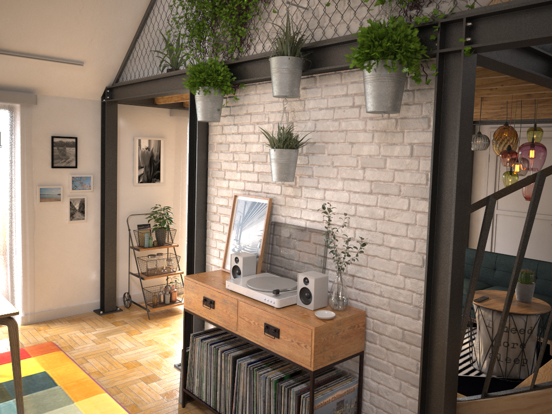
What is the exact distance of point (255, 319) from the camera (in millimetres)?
2794

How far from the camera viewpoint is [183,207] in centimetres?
608

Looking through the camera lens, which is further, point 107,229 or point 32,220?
point 107,229

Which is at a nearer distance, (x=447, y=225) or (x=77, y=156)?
(x=447, y=225)

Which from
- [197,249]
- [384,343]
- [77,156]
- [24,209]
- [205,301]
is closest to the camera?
[384,343]

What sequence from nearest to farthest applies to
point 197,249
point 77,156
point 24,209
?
1. point 197,249
2. point 24,209
3. point 77,156

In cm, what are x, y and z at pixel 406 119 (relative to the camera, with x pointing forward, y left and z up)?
(254, -69, 35)

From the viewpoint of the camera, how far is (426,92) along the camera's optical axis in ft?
8.02

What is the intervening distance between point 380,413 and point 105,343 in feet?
9.43

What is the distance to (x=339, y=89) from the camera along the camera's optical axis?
287cm

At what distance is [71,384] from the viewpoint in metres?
3.69

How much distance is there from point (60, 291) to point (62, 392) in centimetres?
181

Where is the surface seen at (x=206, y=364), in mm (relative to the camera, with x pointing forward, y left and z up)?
(3221, 471, -1200)

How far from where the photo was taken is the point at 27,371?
389 centimetres

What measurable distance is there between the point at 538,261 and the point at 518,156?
1.60 m

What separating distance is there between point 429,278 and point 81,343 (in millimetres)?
3524

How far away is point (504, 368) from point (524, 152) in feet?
6.04

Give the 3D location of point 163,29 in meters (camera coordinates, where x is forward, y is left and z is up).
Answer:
(4.85, 1.14, 1.59)

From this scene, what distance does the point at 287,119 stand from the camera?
2966 mm

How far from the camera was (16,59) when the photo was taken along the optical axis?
443 centimetres

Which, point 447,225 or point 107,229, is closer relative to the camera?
point 447,225

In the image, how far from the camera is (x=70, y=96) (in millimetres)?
5082

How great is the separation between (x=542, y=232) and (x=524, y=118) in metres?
1.58
